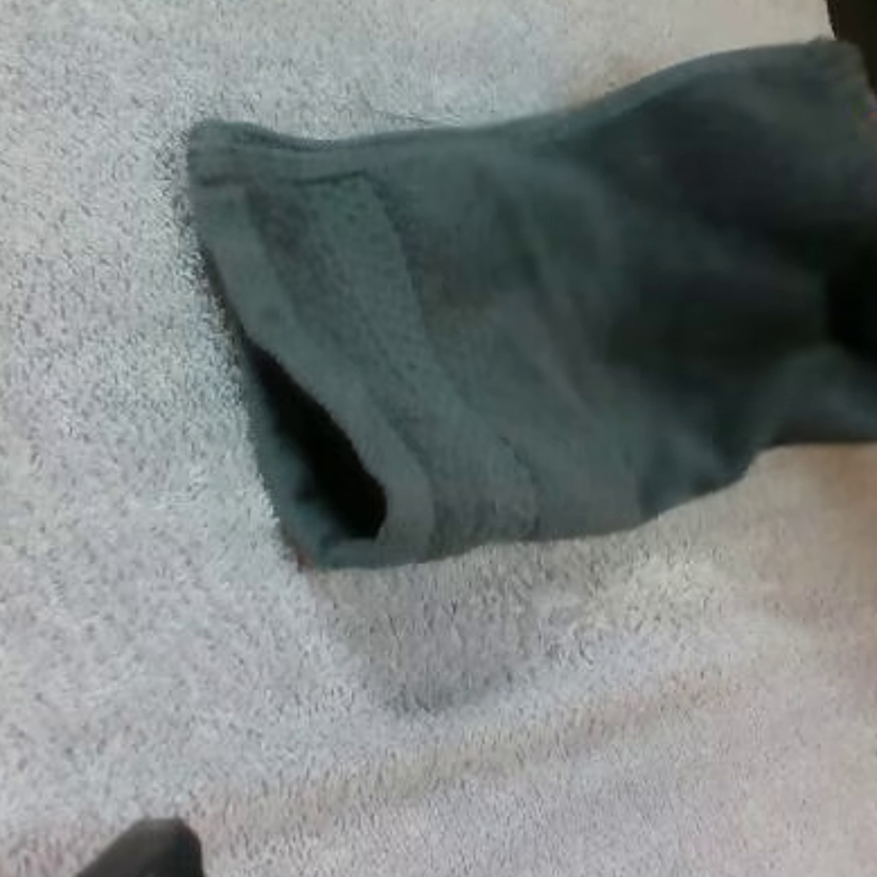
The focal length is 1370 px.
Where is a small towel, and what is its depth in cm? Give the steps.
Location: (544, 328)
Endpoints: (546, 116), (602, 530)
Span in the image = sqrt((602 - 546)**2 + (530 - 116)**2) = 418 px
True span ~ 13.8 cm
Distance from the camera = focal length * true span / span in the image = 1370 * 13.8 / 418 = 45.2 cm
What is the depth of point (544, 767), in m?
0.39
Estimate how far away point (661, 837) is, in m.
0.42
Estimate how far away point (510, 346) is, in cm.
41.5
